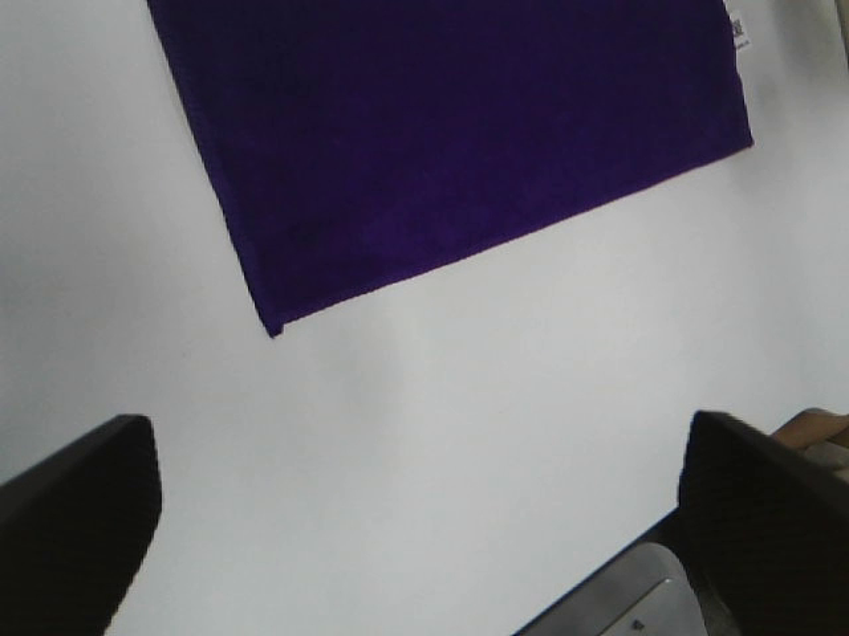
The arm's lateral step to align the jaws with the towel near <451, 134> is 1.6 centimetres right.
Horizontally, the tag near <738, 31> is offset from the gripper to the right.
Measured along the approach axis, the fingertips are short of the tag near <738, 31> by 33.1 centimetres.
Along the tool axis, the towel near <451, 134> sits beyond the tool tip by 19.4 centimetres.
